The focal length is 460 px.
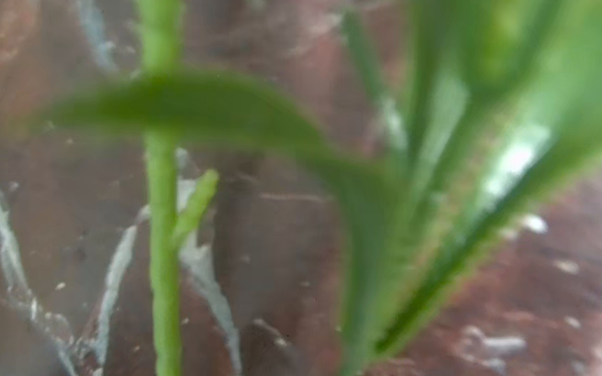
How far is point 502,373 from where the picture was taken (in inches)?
3.12

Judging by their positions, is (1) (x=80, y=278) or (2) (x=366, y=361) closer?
(2) (x=366, y=361)

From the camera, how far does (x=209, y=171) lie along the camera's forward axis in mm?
86

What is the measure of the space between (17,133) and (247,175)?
0.06m

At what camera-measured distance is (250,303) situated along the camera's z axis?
0.307ft

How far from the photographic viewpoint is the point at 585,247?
0.07 metres

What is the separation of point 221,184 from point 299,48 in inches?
1.12

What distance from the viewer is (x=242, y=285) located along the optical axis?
3.64 inches

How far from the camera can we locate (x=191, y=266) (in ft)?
0.32

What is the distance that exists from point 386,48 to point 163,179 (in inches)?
1.89

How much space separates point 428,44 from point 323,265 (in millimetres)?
39

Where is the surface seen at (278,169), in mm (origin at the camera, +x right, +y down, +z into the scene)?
(-4, -3, 81)

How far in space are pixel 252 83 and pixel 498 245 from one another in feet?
0.14

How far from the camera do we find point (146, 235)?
0.320 ft

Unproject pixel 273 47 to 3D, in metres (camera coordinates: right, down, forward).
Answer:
(-0.005, -0.021, 0.074)

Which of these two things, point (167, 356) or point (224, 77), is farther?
point (167, 356)

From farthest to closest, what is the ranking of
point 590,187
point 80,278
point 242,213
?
point 80,278 > point 242,213 > point 590,187

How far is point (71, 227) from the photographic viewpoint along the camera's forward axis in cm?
10.6

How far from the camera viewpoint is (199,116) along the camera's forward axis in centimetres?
8.2

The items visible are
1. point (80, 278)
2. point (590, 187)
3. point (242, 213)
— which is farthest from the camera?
point (80, 278)

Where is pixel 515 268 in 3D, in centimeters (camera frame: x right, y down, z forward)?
(3.1, 1.1, 7.3)
